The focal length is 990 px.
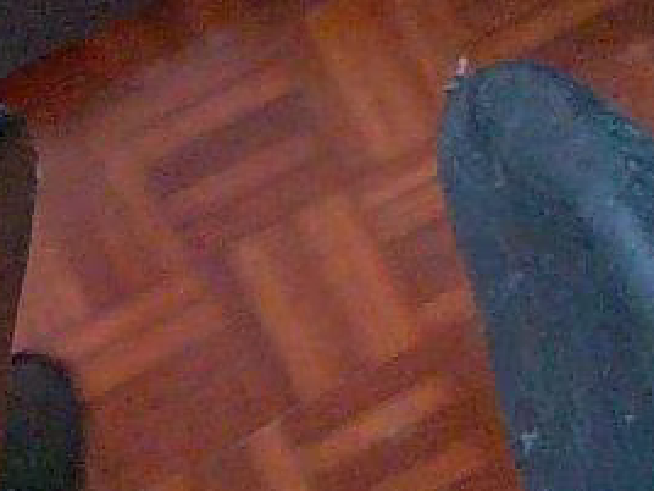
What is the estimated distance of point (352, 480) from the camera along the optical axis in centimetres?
68.3

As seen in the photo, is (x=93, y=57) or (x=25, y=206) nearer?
(x=25, y=206)

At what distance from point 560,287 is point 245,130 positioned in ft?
1.959

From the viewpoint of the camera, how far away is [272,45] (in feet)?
2.161

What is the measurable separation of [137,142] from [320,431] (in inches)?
9.23

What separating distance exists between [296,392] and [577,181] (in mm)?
612

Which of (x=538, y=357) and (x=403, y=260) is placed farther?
(x=403, y=260)

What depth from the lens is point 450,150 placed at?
99mm

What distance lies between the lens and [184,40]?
64.6 cm

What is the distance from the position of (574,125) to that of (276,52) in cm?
59.6

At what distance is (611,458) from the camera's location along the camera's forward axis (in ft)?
0.225

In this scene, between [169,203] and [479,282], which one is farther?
[169,203]

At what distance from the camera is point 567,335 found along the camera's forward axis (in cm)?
7.4

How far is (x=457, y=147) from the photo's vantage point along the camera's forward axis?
0.097 meters

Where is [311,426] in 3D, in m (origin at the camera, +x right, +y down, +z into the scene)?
(-0.012, 0.125, 0.678)

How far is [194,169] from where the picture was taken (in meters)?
0.658

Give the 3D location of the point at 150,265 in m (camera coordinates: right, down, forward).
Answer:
(-0.121, 0.013, 0.655)

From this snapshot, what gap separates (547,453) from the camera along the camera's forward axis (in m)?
0.078

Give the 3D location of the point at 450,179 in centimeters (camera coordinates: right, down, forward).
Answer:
(1.2, -0.7, 10.0)

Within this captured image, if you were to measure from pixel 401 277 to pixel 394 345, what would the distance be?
0.048m

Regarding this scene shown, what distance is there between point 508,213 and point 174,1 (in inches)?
23.32
